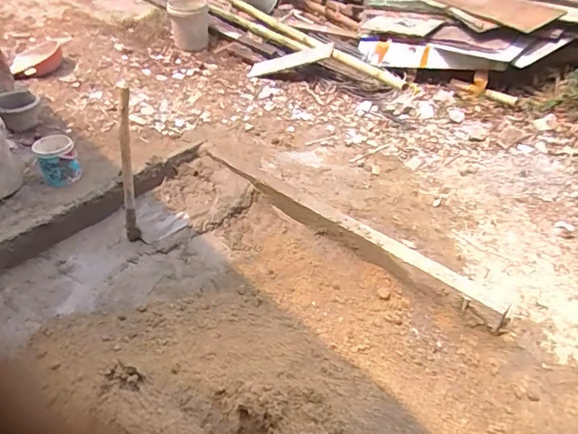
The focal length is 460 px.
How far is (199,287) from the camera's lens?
169.9 centimetres

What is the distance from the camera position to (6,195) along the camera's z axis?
2139 mm

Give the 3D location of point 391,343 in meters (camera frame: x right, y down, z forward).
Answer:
(0.310, 0.382, 1.374)

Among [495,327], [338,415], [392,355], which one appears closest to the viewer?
[338,415]

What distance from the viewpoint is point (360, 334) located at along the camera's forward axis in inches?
53.68

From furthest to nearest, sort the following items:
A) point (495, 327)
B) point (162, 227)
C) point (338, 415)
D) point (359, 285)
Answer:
point (162, 227) > point (359, 285) > point (495, 327) > point (338, 415)

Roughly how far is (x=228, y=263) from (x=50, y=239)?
2.647 feet

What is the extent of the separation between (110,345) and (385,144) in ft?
5.517

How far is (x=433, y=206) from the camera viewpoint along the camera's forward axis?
2.071 metres

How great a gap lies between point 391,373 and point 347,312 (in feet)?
1.036

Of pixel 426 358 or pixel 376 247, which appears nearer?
pixel 426 358

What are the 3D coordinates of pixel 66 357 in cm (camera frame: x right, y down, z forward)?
(-72.7, 46.0, 149.2)

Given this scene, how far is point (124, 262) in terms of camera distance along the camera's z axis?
1.823 meters

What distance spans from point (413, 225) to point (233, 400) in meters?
1.266

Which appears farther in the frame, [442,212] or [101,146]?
[101,146]

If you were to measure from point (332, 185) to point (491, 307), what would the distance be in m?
0.932

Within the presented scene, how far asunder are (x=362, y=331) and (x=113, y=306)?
904 mm

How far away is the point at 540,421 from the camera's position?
4.331 feet

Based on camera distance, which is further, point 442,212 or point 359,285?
point 442,212

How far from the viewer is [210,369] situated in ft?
3.381

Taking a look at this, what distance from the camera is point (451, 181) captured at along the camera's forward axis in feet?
7.156

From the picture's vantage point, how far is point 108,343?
148.3 cm

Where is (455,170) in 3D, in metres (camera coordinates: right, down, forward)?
(0.826, -0.228, 2.259)
